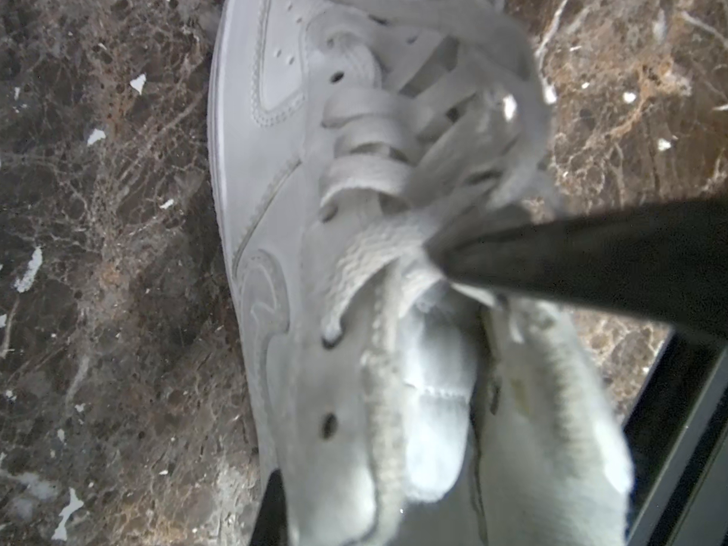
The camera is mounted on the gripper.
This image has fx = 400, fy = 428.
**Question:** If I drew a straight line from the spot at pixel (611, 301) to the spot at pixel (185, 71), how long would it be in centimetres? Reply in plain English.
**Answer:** The spot at pixel (611, 301) and the spot at pixel (185, 71) are 18 centimeters apart.

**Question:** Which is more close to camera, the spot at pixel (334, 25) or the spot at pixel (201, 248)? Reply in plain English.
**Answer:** Of the spot at pixel (334, 25) and the spot at pixel (201, 248), nearest the camera position is the spot at pixel (334, 25).

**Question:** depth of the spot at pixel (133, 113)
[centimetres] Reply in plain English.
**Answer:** The camera sees the spot at pixel (133, 113) at a depth of 16 centimeters.

